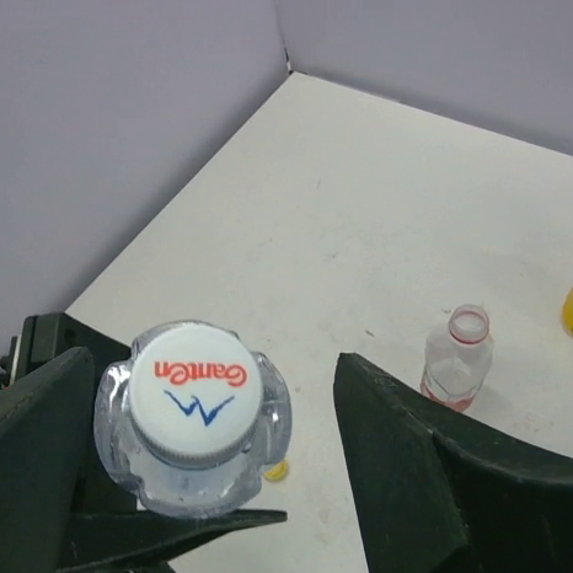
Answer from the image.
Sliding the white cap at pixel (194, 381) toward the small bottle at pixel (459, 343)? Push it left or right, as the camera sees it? right
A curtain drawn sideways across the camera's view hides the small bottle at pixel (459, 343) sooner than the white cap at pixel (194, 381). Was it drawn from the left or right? right
